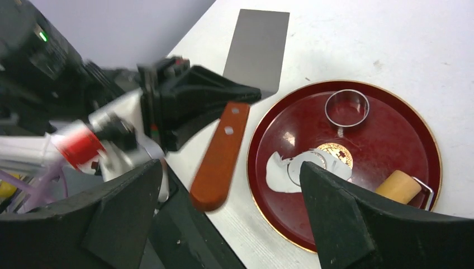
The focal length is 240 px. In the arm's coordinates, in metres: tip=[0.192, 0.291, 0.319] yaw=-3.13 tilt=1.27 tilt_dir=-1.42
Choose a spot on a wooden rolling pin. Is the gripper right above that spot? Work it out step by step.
Wooden rolling pin: at (400, 188)
Spot straight below the gripper: (237, 167)
Offset right in the image ~ 0.137 m
Offset up in the image ~ 0.014 m (as if seen from straight overhead; perspective puts the point's pixel below the landing spot)
Image right, in the arm's axes = (cos(yaw), sin(yaw)) = (cos(-3.13), sin(-3.13)) = (-1.000, -0.012)
Image up, in the arm's axes = (-sin(yaw), cos(yaw)) = (0.012, -1.000)
Move = offset right * image right + offset up * image up = 0.137 * (-1.000, -0.012) + 0.014 * (0.012, -1.000) = (-0.137, -0.016) m
Target = tip + move = (0.192, 0.291) + (-0.137, -0.016) = (0.055, 0.275) m
Distance to move = sqrt((-0.137)**2 + (-0.016)**2) = 0.138 m
Lined up (within 0.02 m)? 0.138 >= 0.02, so no
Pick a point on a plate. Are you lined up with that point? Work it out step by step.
Plate: at (389, 145)
Spot straight below the gripper: (237, 167)
Offset right in the image ~ 0.142 m
Offset up in the image ~ 0.088 m
Image right, in the arm's axes = (cos(yaw), sin(yaw)) = (cos(-3.13), sin(-3.13)) = (-1.000, -0.012)
Image up, in the arm's axes = (-sin(yaw), cos(yaw)) = (0.012, -1.000)
Move = offset right * image right + offset up * image up = 0.142 * (-1.000, -0.012) + 0.088 * (0.012, -1.000) = (-0.141, -0.090) m
Target = tip + move = (0.192, 0.291) + (-0.141, -0.090) = (0.051, 0.201) m
Distance to move = sqrt((-0.141)**2 + (-0.090)**2) = 0.167 m
Lined up (within 0.02 m)? 0.167 >= 0.02, so no
